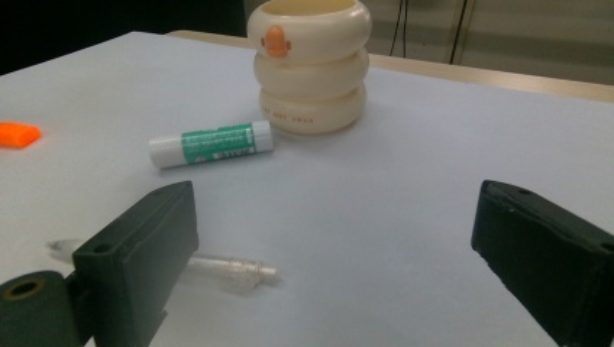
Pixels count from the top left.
Image-space vertical direction needed to move the cream ribbed holder seen at (307, 33) onto the white cap seen at (261, 126): up or down? down
Is the green label too wide to grasp if the fingers open to 1 cm? Reply YES or NO. YES
Down or up in the picture: which way must the cream ribbed holder seen at (307, 33) go to end up at the green label? down
